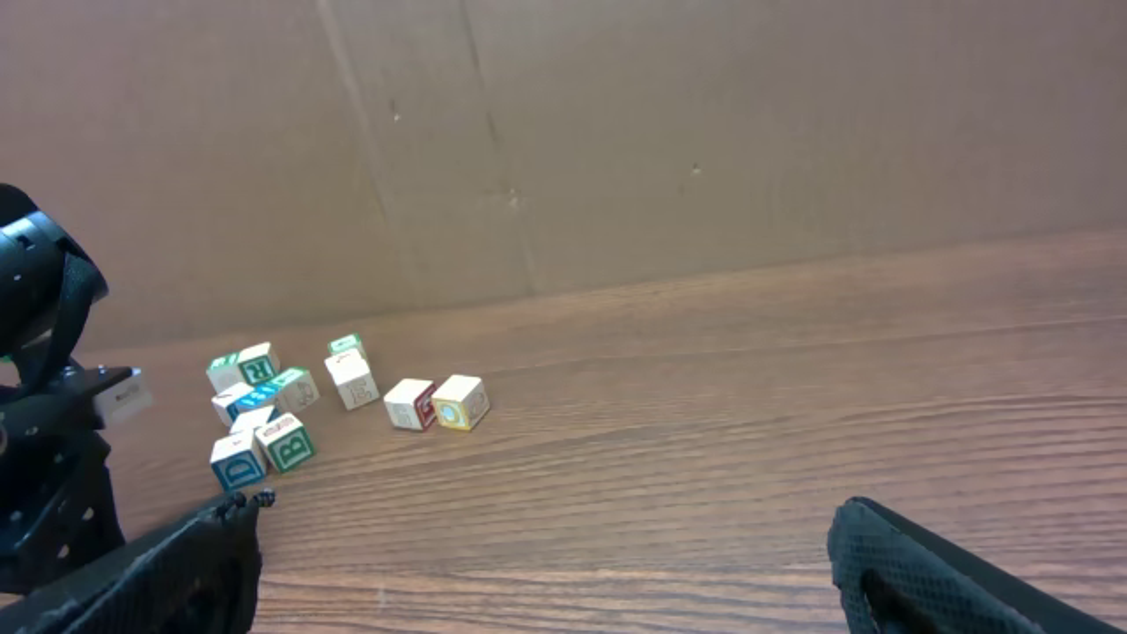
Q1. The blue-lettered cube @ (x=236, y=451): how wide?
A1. About 35mm

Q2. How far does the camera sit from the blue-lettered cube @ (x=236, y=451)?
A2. About 428mm

